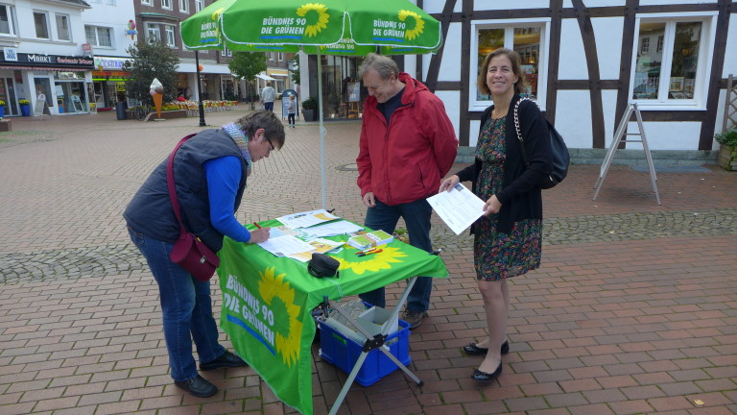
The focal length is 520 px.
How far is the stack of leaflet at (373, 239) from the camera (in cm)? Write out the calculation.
Endpoints: (347, 244), (392, 235)
Actual size ≈ 25.6 cm
Size in pixels = √((392 - 347)² + (244 - 235)²) = 46 px
Distance from the camera = focal length × actual size / size in pixels = 520 × 25.6 / 46 = 289.4 cm
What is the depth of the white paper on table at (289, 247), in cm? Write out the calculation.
Endpoints: (258, 244), (314, 248)
Actual size ≈ 30.4 cm
Size in pixels = √((314 - 258)² + (248 - 244)²) = 56 px
Distance from the camera = focal length × actual size / size in pixels = 520 × 30.4 / 56 = 282.3 cm
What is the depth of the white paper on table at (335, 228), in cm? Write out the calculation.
Endpoints: (304, 232), (359, 225)
Actual size ≈ 33.6 cm
Size in pixels = √((359 - 304)² + (232 - 225)²) = 55 px
Distance from the camera = focal length × actual size / size in pixels = 520 × 33.6 / 55 = 317.7 cm
